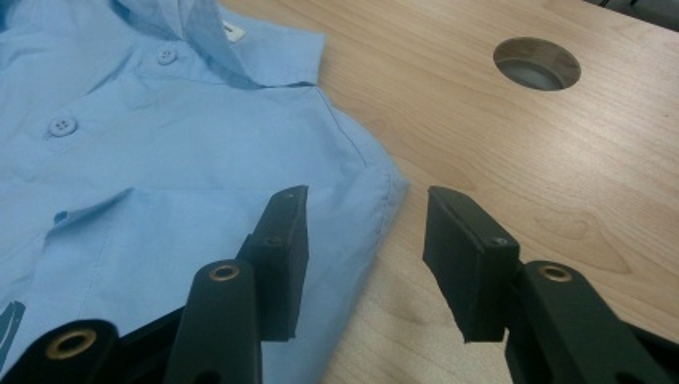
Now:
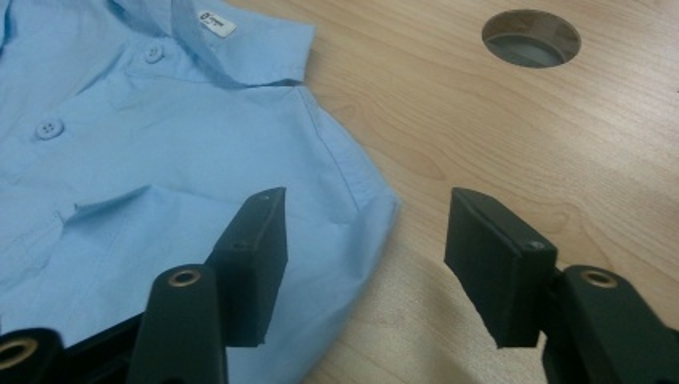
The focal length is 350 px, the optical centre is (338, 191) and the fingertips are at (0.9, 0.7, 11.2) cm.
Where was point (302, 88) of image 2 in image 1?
[320, 89]
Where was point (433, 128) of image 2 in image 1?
[459, 143]
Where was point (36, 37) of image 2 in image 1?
[36, 37]
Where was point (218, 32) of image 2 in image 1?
[229, 37]
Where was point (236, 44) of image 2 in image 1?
[249, 48]
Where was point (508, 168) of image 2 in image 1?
[530, 180]
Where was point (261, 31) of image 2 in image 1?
[274, 38]
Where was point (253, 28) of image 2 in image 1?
[265, 34]
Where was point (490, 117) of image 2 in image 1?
[509, 134]
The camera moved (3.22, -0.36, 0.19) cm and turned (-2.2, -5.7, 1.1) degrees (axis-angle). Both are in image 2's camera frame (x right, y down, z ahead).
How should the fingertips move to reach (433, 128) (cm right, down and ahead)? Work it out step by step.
In image 1: (459, 143)
Lens distortion: small
With the camera's turn undone = (459, 143) rotated by (2.2, 5.7, -1.1) degrees = (499, 124)
Shift in x = 499 - 433 = 66 px
Pixels from centre = 499 - 338 = 161 px
Depth = (focal length × move right - pixels from centre × move ahead) / shift = (350 × 3.22 - 161 × 0.19) / 66 = (1127 - 30.59) / 66 = 1096.41 / 66 = 16.6 cm
Right of the camera = (x - centre x) × depth / focal length = (433 - 338) × 16.6 / 350 = 4.5 cm
Down from the camera = (y - centre y) × depth / focal length = (128 - 191) × 16.6 / 350 = -3.0 cm
Offset = (right, down, depth) - fingertips = (4.5, -3.0, 16.6) - (0.9, 0.7, 11.2) = (3.6, -3.7, 5.4) cm
Between the fingers? no
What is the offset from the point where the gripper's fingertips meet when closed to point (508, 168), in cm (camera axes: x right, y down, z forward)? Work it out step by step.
In image 1: (530, 180)
Lens distortion: small
With the camera's turn undone = (530, 180) rotated by (2.2, 5.7, -1.1) degrees = (578, 161)
Shift in x = 578 - 508 = 70 px
Pixels from centre = 578 - 338 = 240 px
Depth = (focal length × move right - pixels from centre × move ahead) / shift = (350 × 3.22 - 240 × 0.19) / 70 = (1127 - 45.6) / 70 = 1081.4 / 70 = 15.4 cm
Right of the camera = (x - centre x) × depth / focal length = (508 - 338) × 15.4 / 350 = 7.5 cm
Down from the camera = (y - centre y) × depth / focal length = (168 - 191) × 15.4 / 350 = -1.0 cm
Offset = (right, down, depth) - fingertips = (7.5, -1.0, 15.4) - (0.9, 0.7, 11.2) = (6.6, -1.7, 4.2) cm
Between the fingers? no
